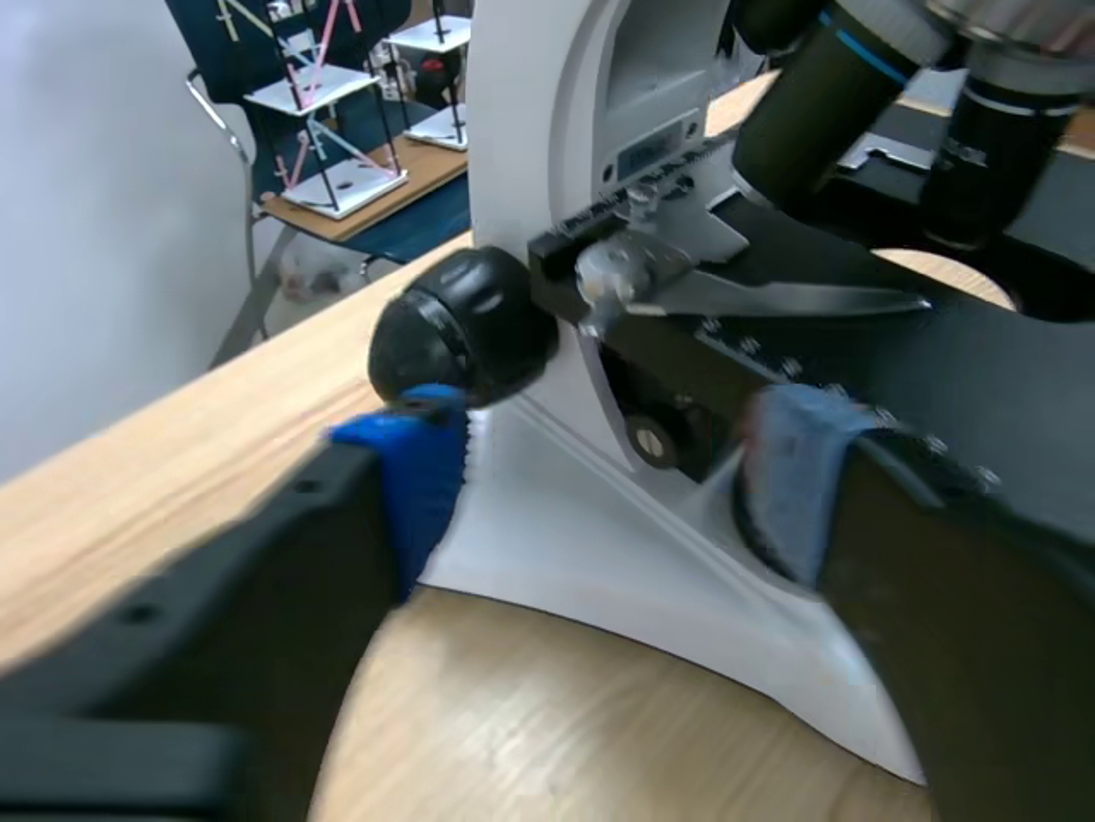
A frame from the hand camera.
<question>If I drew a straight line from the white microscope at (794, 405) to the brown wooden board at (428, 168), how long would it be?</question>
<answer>Around 116.8cm.</answer>
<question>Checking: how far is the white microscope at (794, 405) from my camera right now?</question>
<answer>Somewhere near 12.3cm.</answer>
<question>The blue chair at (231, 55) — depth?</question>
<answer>Its depth is about 104.2cm.</answer>
